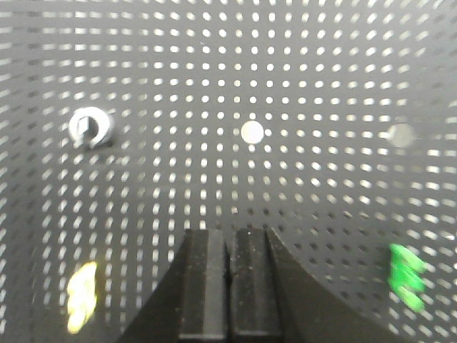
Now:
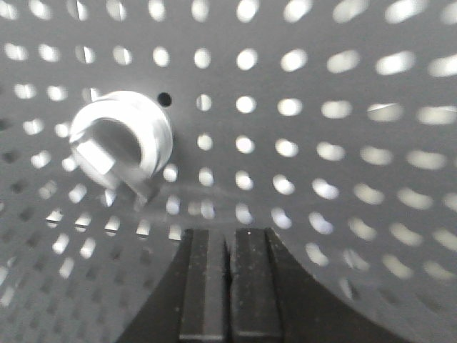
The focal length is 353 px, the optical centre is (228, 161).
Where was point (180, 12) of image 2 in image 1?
[109, 76]
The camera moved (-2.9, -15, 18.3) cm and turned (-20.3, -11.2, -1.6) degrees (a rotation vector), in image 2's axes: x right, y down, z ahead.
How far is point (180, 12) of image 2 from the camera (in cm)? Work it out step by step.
Match in image 1: (109, 76)
Lens distortion: small
With the camera's turn undone = (109, 76) rotated by (20.3, 11.2, 1.6) degrees = (174, -70)
Shift in y = -70 - 12 = -82 px
Pixels from centre = -70 - 161 = -231 px
Depth = (focal length × move down - pixels from centre × move ahead) / shift = (353 × (-15) - (-231) × 18.3) / (-82) = (-5295 - (-4227.3)) / (-82) = -1067.7 / (-82) = 13.0 cm
